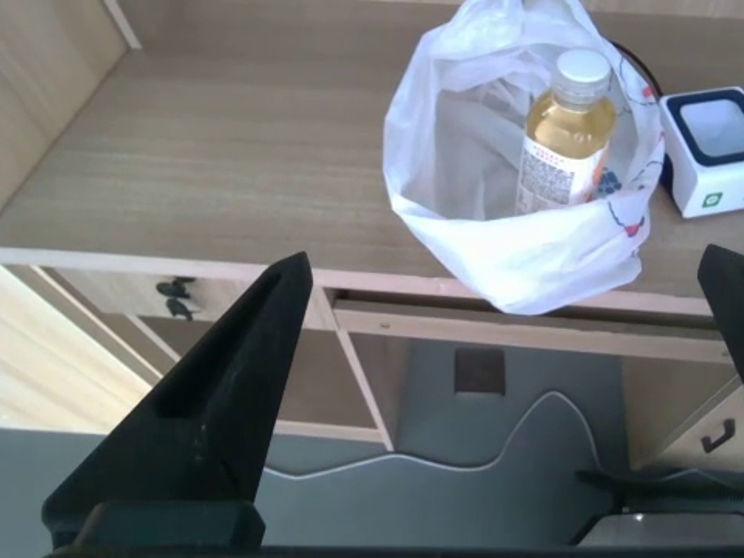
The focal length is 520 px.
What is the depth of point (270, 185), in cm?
50.0
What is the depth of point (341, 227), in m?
0.469
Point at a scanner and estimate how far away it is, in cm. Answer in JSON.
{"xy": [721, 148], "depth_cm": 45.1}
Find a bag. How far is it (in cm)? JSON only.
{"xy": [501, 254], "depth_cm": 35.3}
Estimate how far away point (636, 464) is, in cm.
95.3
